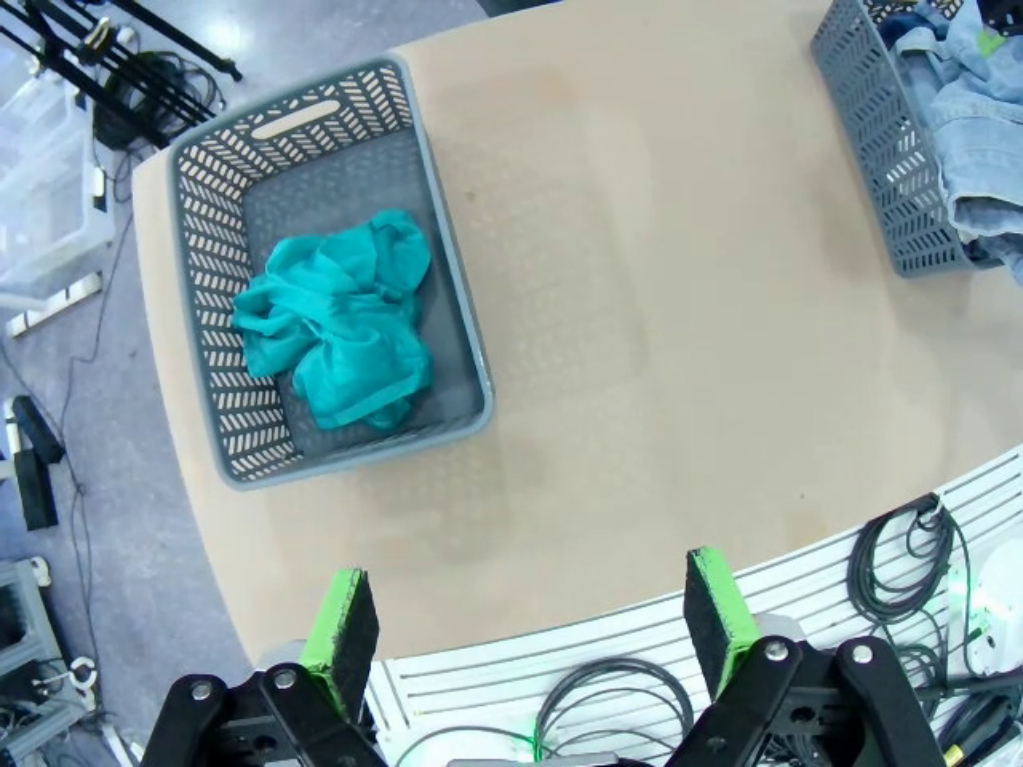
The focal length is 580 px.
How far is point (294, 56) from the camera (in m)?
1.424
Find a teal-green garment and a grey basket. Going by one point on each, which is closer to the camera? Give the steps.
Teal-green garment: pixel (331, 310), depth ~ 39.9 cm
Grey basket: pixel (331, 152), depth ~ 52.1 cm
Depths: 39.9 < 52.1
Closer: teal-green garment
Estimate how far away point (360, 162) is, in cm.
52.0
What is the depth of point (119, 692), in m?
1.455
